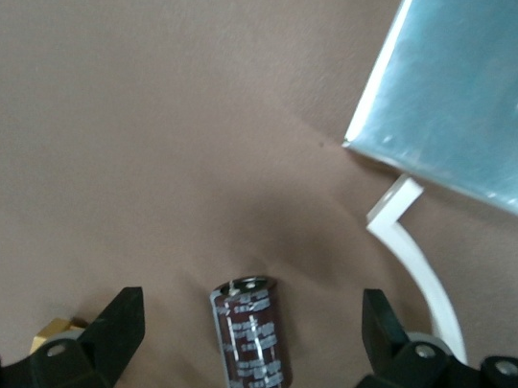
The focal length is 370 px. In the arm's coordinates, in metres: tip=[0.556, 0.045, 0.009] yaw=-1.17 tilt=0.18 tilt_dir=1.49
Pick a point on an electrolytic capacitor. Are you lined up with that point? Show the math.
Electrolytic capacitor: pixel (250, 334)
Where the gripper would land: (253, 309)
Error right in the image ≈ 0.000 m
Error up in the image ≈ -0.010 m
Image right, in the arm's axes = (cos(yaw), sin(yaw)) = (cos(-1.17), sin(-1.17)) = (0.390, -0.921)
Image up, in the arm's axes = (-sin(yaw), cos(yaw)) = (0.921, 0.390)
Move = error right · image right + error up · image up = 0.000 · (0.390, -0.921) + (-0.010) · (0.921, 0.390) = (-0.009, -0.004) m
Goal = tip + move = (0.556, 0.045) + (-0.009, -0.004) = (0.547, 0.041) m
Length of the move = √((-0.009)² + (-0.004)²) = 0.010 m
Lined up (within 0.02 m)? 0.010 < 0.02, so yes
